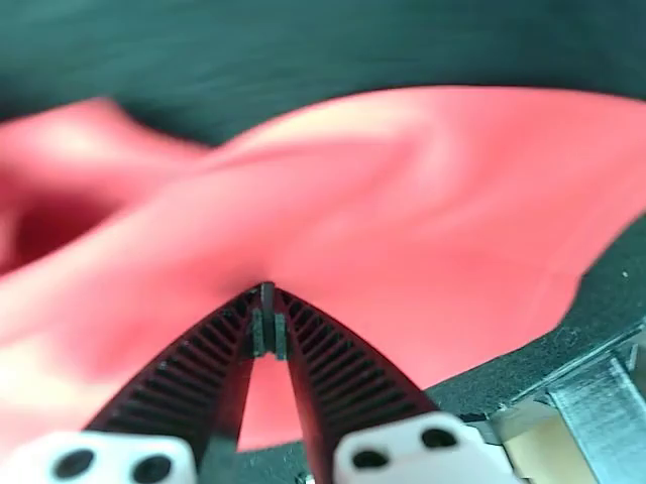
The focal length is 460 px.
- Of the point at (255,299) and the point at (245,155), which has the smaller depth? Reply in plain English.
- That's the point at (245,155).
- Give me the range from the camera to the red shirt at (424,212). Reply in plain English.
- The red shirt at (424,212) sits about 12.7 cm away.
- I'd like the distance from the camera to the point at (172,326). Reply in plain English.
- I'd estimate 14.7 cm.
